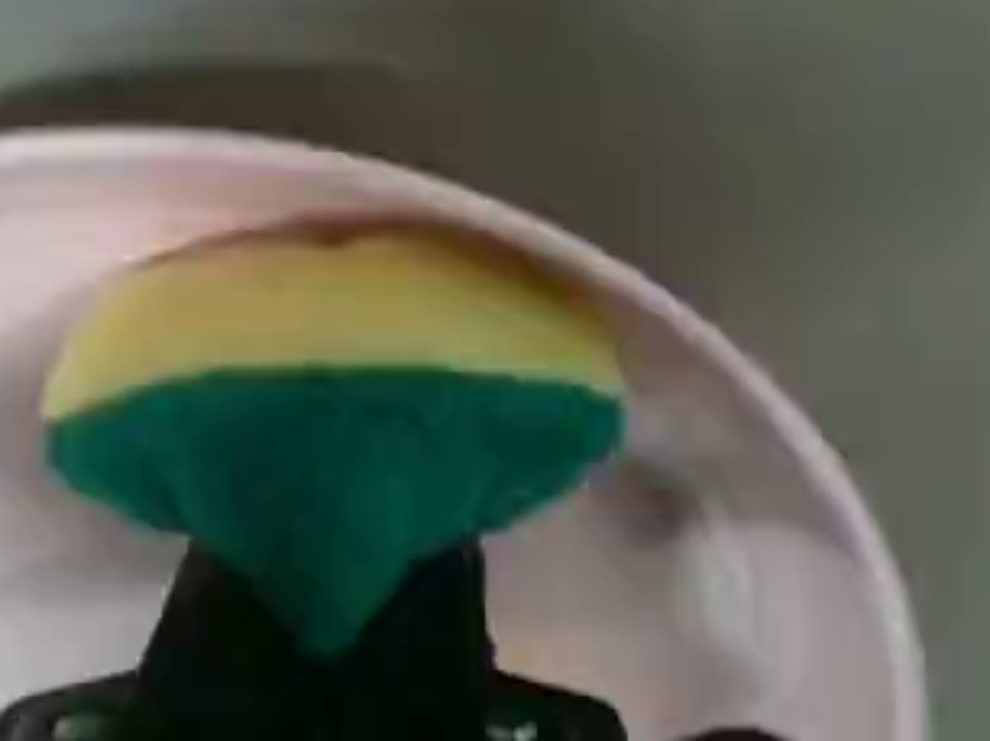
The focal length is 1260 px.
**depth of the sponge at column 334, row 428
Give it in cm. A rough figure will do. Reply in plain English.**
13 centimetres or so.

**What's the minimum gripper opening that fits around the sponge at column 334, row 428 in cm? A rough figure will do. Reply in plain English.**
The sponge at column 334, row 428: about 5 centimetres.

